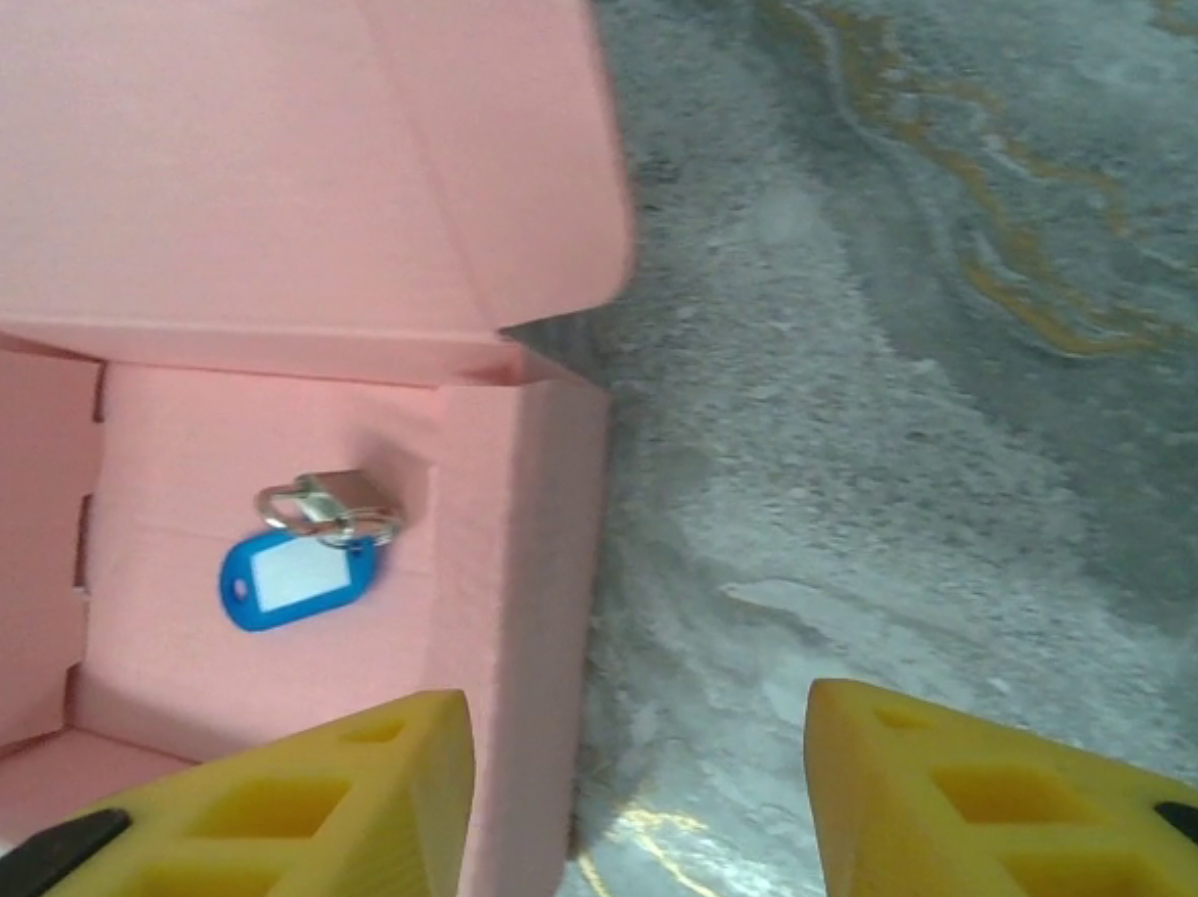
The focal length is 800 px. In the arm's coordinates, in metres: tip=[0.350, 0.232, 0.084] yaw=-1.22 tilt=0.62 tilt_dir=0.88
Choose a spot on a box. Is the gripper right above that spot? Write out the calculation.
Box: at (199, 174)
Where the gripper would land: (754, 627)
Offset right in the picture ≈ -0.078 m
Offset up in the picture ≈ 0.082 m
Picture right, in the arm's axes = (cos(yaw), sin(yaw)) = (cos(-1.22), sin(-1.22)) = (0.344, -0.939)
Picture up, in the arm's axes = (-sin(yaw), cos(yaw)) = (0.939, 0.344)
Move = offset right × picture right + offset up × picture up = -0.078 × (0.344, -0.939) + 0.082 × (0.939, 0.344) = (0.050, 0.101) m
Target = tip + move = (0.350, 0.232) + (0.050, 0.101) = (0.400, 0.333) m
Length of the move = √(0.050² + 0.101²) = 0.113 m
Lined up (within 0.02 m)? 0.113 ≥ 0.02, so no
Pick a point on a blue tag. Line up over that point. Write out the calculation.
Blue tag: at (281, 579)
Where the gripper would land: (754, 627)
Offset right in the picture ≈ -0.110 m
Offset up in the picture ≈ 0.008 m
Picture right, in the arm's axes = (cos(yaw), sin(yaw)) = (cos(-1.22), sin(-1.22)) = (0.344, -0.939)
Picture up, in the arm's axes = (-sin(yaw), cos(yaw)) = (0.939, 0.344)
Move = offset right × picture right + offset up × picture up = -0.110 × (0.344, -0.939) + 0.008 × (0.939, 0.344) = (-0.030, 0.106) m
Target = tip + move = (0.350, 0.232) + (-0.030, 0.106) = (0.320, 0.338) m
Length of the move = √((-0.030)² + 0.106²) = 0.110 m
Lined up before moving (within 0.02 m)? 0.110 ≥ 0.02, so no
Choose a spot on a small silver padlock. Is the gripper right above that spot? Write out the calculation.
Small silver padlock: at (338, 507)
Where the gripper would land: (754, 627)
Offset right in the picture ≈ -0.082 m
Offset up in the picture ≈ 0.025 m
Picture right, in the arm's axes = (cos(yaw), sin(yaw)) = (cos(-1.22), sin(-1.22)) = (0.344, -0.939)
Picture up, in the arm's axes = (-sin(yaw), cos(yaw)) = (0.939, 0.344)
Move = offset right × picture right + offset up × picture up = -0.082 × (0.344, -0.939) + 0.025 × (0.939, 0.344) = (-0.005, 0.086) m
Target = tip + move = (0.350, 0.232) + (-0.005, 0.086) = (0.345, 0.318) m
Length of the move = √((-0.005)² + 0.086²) = 0.086 m
Lined up (within 0.02 m)? 0.086 ≥ 0.02, so no
